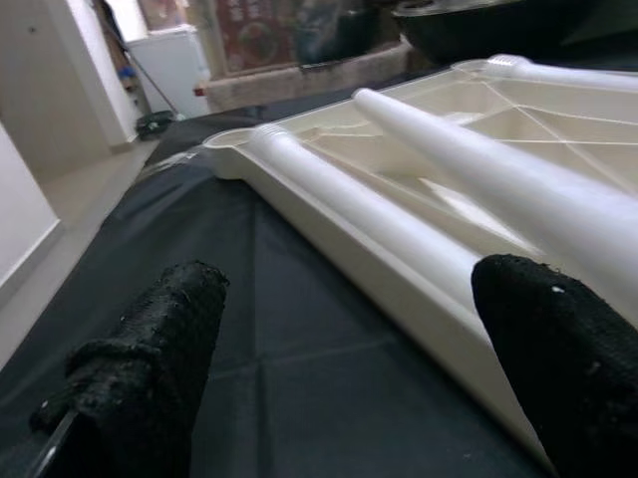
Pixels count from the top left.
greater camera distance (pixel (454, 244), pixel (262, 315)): pixel (262, 315)
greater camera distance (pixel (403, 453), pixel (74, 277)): pixel (74, 277)
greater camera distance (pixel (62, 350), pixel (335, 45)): pixel (335, 45)
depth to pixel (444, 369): 6.9 in
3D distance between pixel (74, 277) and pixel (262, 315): 6.6 in
